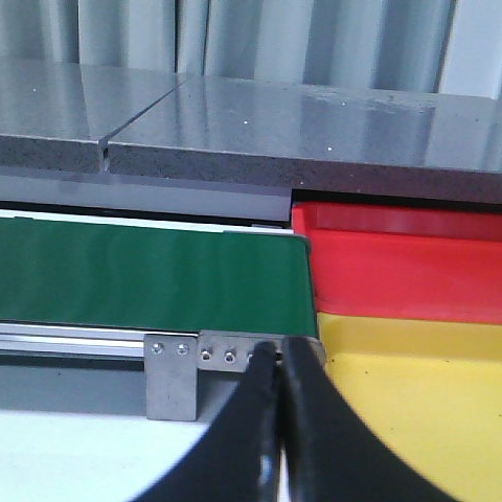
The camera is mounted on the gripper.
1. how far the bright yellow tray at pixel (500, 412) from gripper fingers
31.3 cm, roughly.
